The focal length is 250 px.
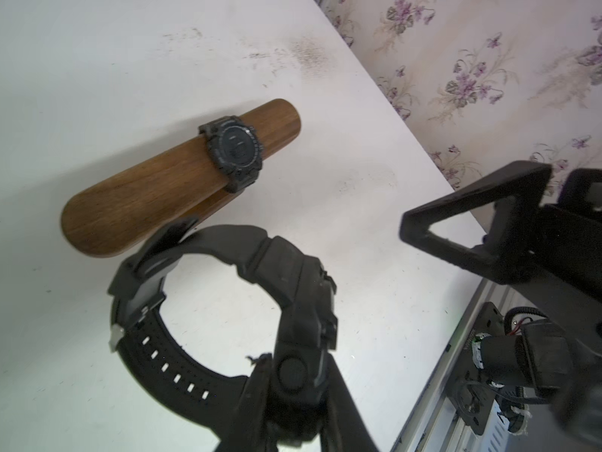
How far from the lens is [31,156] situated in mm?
246

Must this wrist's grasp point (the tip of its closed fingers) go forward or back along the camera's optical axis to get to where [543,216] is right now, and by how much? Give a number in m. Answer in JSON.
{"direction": "forward", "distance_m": 0.044}

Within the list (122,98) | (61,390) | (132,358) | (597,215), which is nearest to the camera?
(132,358)

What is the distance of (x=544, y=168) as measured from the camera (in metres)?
0.128

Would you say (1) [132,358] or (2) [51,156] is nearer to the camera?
(1) [132,358]

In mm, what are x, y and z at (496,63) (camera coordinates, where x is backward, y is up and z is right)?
(-496, 297, 380)

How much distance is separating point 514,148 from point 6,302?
786mm

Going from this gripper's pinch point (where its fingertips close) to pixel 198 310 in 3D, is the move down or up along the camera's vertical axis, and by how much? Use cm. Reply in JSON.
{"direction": "down", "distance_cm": 3.2}

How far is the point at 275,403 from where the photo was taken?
6.6 centimetres

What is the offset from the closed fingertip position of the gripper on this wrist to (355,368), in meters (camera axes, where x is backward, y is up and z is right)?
(-0.220, -0.115, 0.069)

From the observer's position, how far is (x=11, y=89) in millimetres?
260

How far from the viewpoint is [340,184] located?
0.420 metres

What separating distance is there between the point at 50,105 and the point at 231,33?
0.299m

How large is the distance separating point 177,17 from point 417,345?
600 millimetres

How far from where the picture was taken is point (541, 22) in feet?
1.432

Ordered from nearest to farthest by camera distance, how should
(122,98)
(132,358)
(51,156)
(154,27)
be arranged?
(132,358) < (51,156) < (122,98) < (154,27)

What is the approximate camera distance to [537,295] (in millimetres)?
140

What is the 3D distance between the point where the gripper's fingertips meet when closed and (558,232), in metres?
0.152

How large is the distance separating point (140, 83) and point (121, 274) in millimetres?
330

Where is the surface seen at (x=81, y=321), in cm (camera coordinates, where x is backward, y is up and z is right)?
(-21.9, -7.8, -19.3)

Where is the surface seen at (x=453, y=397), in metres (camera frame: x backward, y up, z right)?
(-0.350, -0.219, 0.207)

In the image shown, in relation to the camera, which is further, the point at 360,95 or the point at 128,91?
the point at 360,95

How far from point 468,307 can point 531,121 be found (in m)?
0.360

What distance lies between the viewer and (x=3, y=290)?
0.205 metres

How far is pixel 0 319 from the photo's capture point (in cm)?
19.9

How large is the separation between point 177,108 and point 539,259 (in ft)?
1.295

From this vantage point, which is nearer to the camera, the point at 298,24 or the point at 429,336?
the point at 429,336
